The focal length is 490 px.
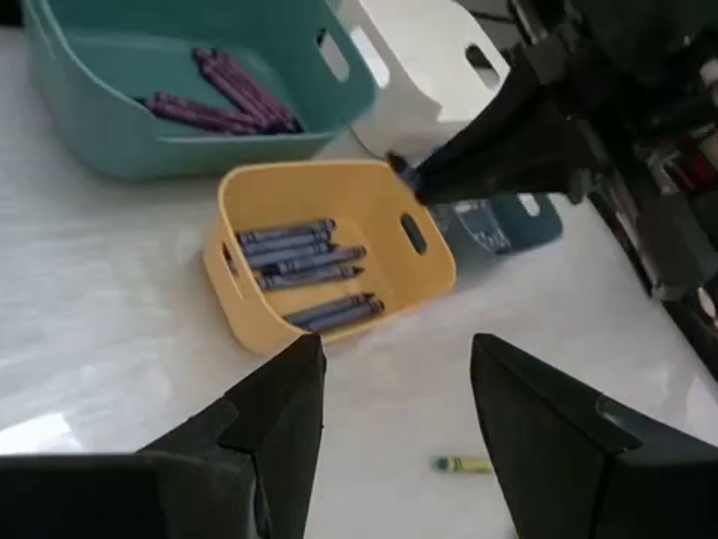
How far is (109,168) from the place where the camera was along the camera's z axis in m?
0.271

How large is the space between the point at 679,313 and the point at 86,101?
0.735m

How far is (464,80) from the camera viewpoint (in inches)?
19.55

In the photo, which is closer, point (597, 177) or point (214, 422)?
point (214, 422)

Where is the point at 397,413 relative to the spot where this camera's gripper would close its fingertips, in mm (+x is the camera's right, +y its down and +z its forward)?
(16, 76, 213)

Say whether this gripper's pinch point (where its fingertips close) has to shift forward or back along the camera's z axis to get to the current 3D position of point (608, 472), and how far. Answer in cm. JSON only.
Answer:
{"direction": "back", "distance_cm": 5.2}

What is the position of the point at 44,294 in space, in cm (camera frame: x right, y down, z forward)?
(-15.4, 1.2, 23.2)

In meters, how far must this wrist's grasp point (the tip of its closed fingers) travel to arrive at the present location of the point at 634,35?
0.151

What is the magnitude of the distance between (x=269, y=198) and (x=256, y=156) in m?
0.034

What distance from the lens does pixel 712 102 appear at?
7.70 inches

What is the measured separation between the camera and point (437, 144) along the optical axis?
474 millimetres

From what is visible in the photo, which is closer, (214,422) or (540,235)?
(214,422)

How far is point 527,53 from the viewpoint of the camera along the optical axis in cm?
22.1

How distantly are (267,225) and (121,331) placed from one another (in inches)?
4.59

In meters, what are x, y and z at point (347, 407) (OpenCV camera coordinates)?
(-0.007, 0.087, 0.302)

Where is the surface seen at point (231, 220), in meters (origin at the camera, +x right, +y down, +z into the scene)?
(-0.079, -0.030, 0.297)

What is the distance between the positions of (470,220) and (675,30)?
327 millimetres

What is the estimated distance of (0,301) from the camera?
0.721 ft

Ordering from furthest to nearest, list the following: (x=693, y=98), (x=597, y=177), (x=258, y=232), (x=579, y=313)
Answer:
(x=579, y=313), (x=258, y=232), (x=597, y=177), (x=693, y=98)

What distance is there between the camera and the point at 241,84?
0.378 meters

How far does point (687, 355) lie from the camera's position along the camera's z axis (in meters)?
0.648

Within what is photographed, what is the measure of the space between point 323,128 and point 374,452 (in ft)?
0.805

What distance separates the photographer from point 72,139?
0.263 metres

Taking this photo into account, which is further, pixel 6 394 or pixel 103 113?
pixel 103 113

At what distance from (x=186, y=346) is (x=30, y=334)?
0.238ft

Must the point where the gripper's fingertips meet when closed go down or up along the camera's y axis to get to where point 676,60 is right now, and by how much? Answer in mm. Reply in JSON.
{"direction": "up", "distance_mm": 94}

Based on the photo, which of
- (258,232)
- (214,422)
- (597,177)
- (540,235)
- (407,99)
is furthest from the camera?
(540,235)
